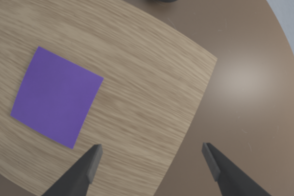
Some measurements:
- the tile from gripper fingertips: 10.7cm
